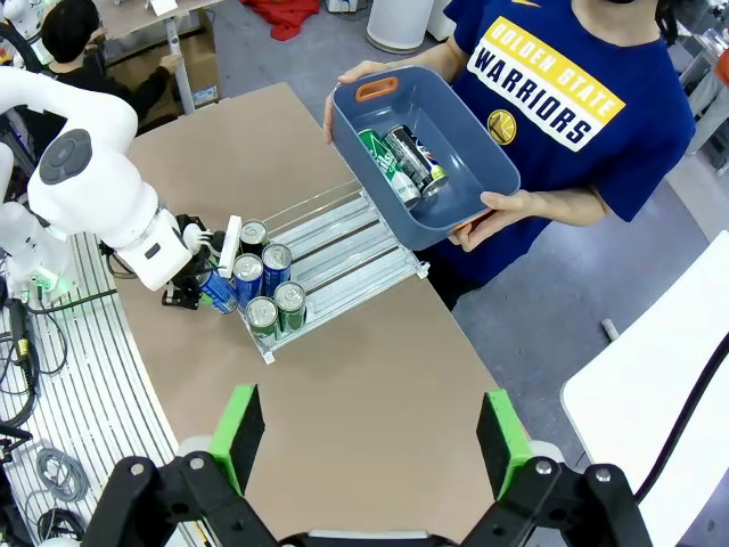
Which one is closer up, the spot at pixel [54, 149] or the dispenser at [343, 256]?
the spot at pixel [54, 149]
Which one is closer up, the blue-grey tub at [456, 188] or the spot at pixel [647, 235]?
the blue-grey tub at [456, 188]
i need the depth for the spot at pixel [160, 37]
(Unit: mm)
1754 mm
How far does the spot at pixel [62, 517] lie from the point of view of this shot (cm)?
63.2 cm
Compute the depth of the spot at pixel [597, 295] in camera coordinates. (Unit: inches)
77.4 in
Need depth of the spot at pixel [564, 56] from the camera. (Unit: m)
0.491 m
